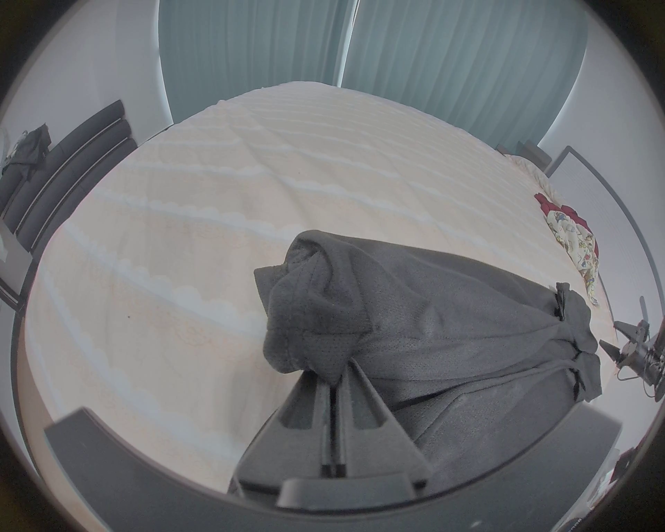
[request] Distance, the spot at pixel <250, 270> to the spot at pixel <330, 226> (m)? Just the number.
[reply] 0.078
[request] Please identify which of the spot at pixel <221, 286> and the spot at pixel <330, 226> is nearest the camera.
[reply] spot at pixel <221, 286>
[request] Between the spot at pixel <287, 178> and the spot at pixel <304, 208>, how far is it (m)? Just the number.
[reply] 0.054
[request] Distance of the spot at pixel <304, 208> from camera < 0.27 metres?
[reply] Yes.
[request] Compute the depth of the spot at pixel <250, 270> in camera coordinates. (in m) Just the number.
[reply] 0.125
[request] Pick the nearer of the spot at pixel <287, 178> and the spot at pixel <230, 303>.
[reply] spot at pixel <230, 303>
